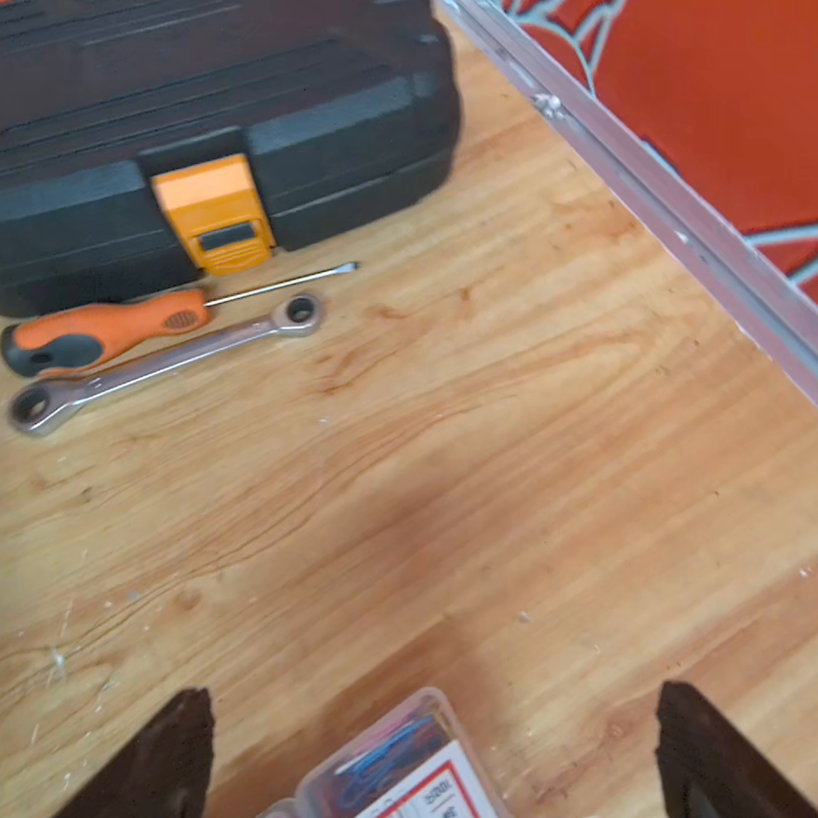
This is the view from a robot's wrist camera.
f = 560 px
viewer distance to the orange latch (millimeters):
230
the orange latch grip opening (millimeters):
37
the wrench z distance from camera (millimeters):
239
